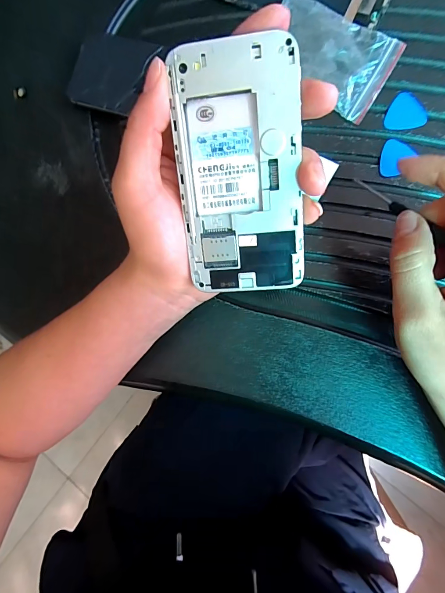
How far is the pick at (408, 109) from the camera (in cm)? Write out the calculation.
Edges: (384, 117), (427, 117)
Real span across the line of sight ≈ 3.5 cm
Apparent span = 427 − 384 = 43 px
Focal length ≈ 330 px
Depth = focal length × real span ÷ apparent span = 330 × 3.5 ÷ 43 = 26.9 cm
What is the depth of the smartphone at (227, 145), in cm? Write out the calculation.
Edges: (230, 36), (251, 290)
Real span across the line of sight ≈ 12.9 cm
Apparent span = √((251 − 230)² + (290 − 36)²) = 255 px
Depth = focal length × real span ÷ apparent span = 330 × 12.9 ÷ 255 = 16.7 cm
